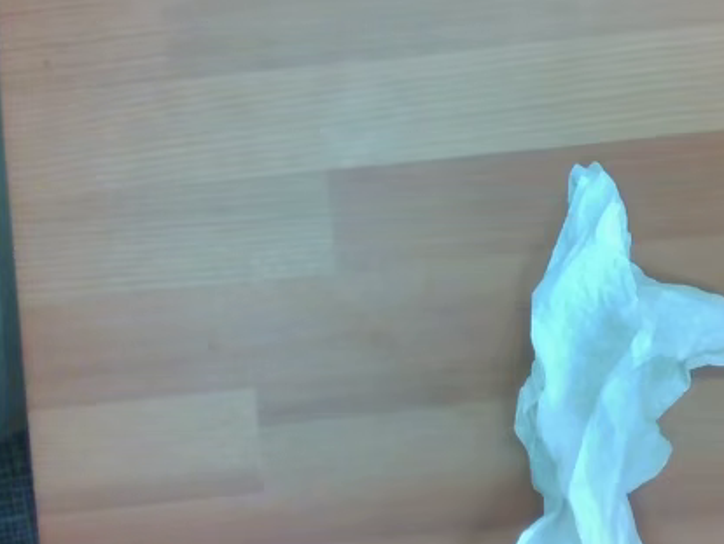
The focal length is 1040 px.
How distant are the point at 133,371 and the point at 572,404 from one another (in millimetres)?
179

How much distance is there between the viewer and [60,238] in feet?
1.462

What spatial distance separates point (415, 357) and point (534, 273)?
6.0cm

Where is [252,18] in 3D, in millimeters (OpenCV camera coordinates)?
(-45, -106, 438)

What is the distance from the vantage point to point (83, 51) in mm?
444

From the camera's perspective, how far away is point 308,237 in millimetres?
438

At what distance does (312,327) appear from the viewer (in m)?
0.438

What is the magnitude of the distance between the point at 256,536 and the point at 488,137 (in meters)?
0.189

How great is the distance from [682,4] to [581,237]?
0.106 m

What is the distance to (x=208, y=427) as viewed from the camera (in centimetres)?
44.1

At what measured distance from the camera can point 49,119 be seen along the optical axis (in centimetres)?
44.6

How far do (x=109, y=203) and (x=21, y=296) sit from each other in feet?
0.172

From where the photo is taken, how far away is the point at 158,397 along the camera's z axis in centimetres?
44.3

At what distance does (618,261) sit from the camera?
417 mm

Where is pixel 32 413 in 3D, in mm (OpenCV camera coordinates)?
(-134, 58, 448)

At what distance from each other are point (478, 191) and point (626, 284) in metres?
0.072

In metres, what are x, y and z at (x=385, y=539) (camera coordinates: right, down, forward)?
(0.010, 0.109, 0.436)

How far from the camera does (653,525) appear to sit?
427 millimetres
